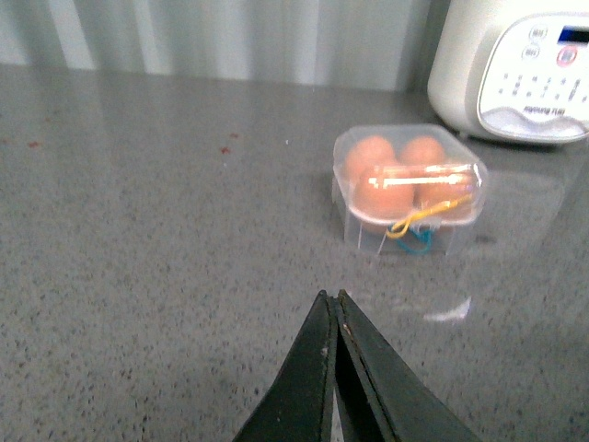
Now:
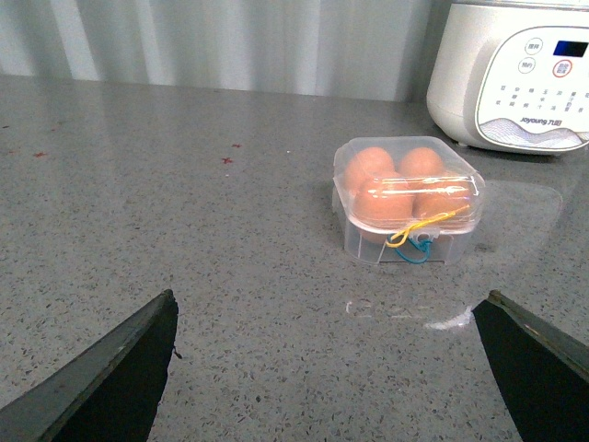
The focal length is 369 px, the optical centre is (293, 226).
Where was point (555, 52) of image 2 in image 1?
[559, 40]
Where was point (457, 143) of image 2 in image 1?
[458, 133]
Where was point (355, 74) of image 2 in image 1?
[355, 63]
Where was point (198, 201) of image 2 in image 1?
[195, 191]
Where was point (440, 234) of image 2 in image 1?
[441, 224]
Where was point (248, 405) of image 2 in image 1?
[246, 397]
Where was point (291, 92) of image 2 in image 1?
[290, 82]
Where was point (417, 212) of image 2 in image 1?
[418, 201]
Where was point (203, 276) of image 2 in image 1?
[201, 267]
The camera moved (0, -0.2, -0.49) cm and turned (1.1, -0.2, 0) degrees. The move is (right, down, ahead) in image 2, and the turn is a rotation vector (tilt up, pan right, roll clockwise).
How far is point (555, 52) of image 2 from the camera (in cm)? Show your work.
Same point in image 1: (559, 40)
Lens distortion: small
Corrected for the turn = (559, 40) rotated by (-1.1, 0.2, 0) degrees = (558, 48)
Parallax in y = 48 - 52 = -4 px, too small to triangulate
Estimated depth ≈ 39.0 cm
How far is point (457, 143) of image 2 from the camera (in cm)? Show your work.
Same point in image 1: (458, 133)
Lens distortion: small
Corrected for the turn = (458, 133) rotated by (-1.1, 0.2, 0) degrees = (459, 140)
Parallax in y = 140 - 143 = -3 px, too small to triangulate
Estimated depth ≈ 51.0 cm
